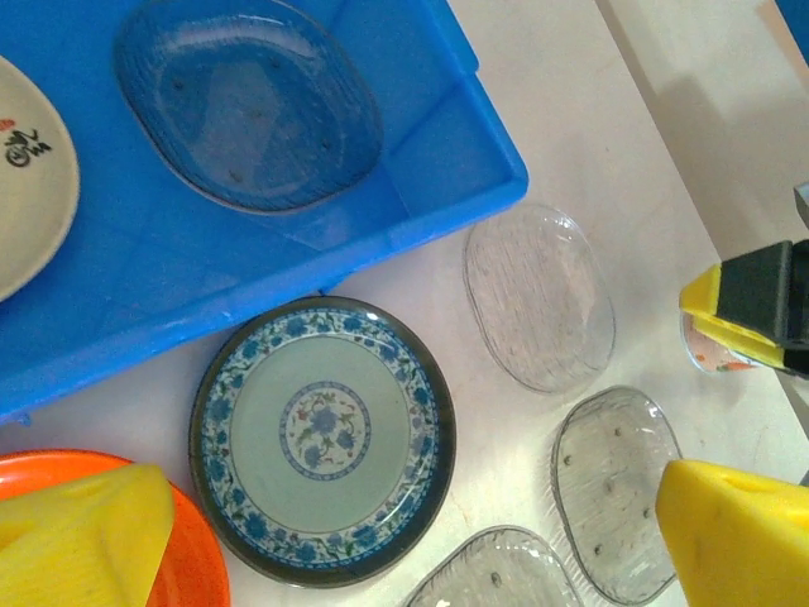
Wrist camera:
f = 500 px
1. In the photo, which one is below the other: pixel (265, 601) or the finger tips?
Pixel (265, 601) appears below the finger tips in the photo.
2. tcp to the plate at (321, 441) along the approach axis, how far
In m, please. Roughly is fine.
The plate at (321, 441) is 0.14 m ahead.
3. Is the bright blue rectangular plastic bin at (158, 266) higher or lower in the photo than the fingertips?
The bright blue rectangular plastic bin at (158, 266) is higher in the photo.
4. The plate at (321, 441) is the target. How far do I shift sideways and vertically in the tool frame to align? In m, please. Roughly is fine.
Move 0.05 m left and 0.12 m down.
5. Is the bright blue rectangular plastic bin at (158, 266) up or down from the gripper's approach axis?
It's down.
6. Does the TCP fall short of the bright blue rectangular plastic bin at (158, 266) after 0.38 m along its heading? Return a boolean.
False
